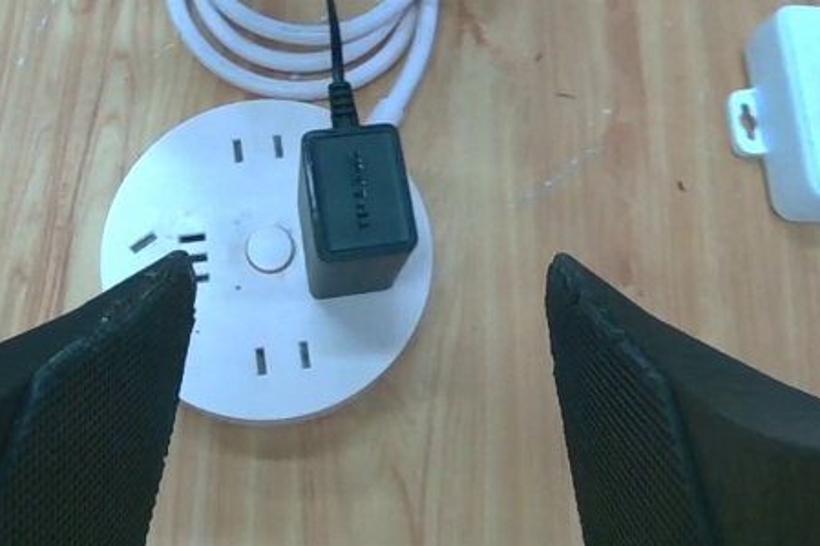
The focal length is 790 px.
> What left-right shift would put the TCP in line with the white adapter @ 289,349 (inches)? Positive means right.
-1.0
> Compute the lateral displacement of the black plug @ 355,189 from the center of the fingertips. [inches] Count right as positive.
-0.2
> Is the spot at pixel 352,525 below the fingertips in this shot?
Yes
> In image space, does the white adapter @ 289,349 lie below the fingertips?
Yes
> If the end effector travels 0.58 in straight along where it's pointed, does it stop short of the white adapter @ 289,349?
Yes
